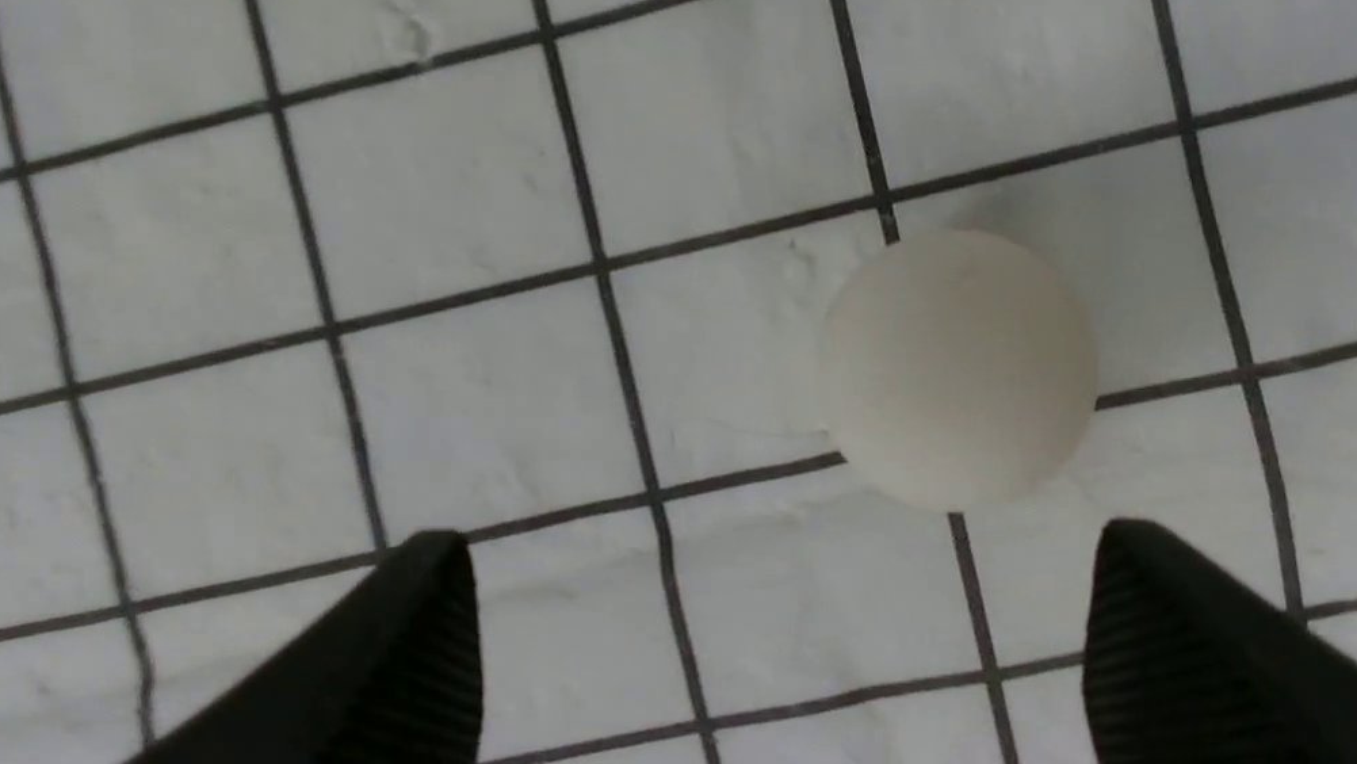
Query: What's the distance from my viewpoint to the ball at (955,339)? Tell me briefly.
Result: Its depth is about 0.198 metres.
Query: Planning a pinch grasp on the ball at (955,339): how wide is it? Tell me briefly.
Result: 0.045 metres wide.
